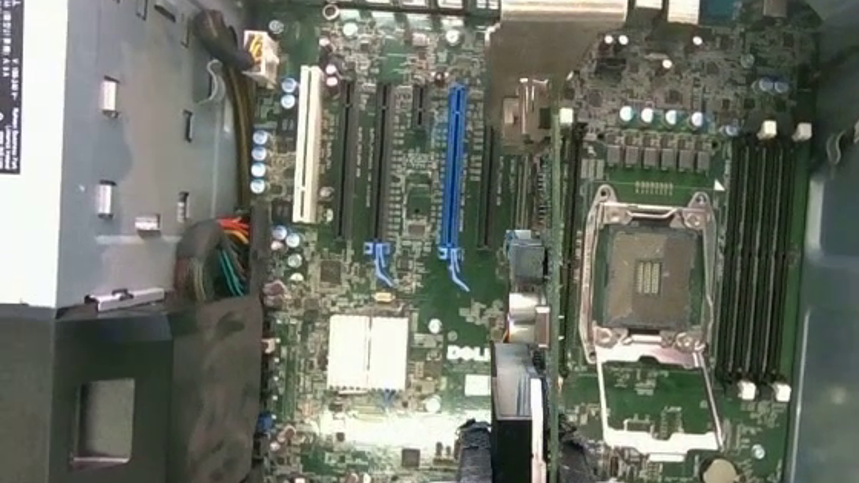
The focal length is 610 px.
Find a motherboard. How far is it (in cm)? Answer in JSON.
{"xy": [401, 209], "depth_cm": 34.6}
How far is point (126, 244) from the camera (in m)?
0.240
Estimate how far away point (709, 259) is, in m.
0.350
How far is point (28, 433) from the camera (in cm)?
19.8
